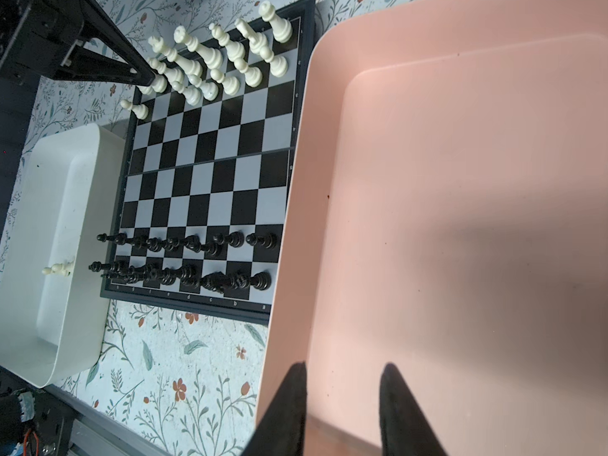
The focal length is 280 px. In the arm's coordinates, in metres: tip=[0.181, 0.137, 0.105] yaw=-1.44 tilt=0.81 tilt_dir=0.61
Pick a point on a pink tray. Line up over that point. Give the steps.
Pink tray: at (522, 192)
Spot straight below the gripper: (407, 336)
Gap right in the picture ≈ 0.073 m
Gap up in the picture ≈ 0.077 m
Picture right, in the arm's axes = (cos(yaw), sin(yaw)) = (cos(-1.44), sin(-1.44)) = (0.130, -0.991)
Picture up, in the arm's axes = (-sin(yaw), cos(yaw)) = (0.991, 0.130)
Move = gap right · picture right + gap up · picture up = 0.073 · (0.130, -0.991) + 0.077 · (0.991, 0.130) = (0.086, -0.062) m
Goal = tip + move = (0.181, 0.137) + (0.086, -0.062) = (0.267, 0.075) m
Distance to move = √(0.086² + (-0.062)²) = 0.106 m
Already lined up (within 0.02 m)? 0.106 ≥ 0.02, so no
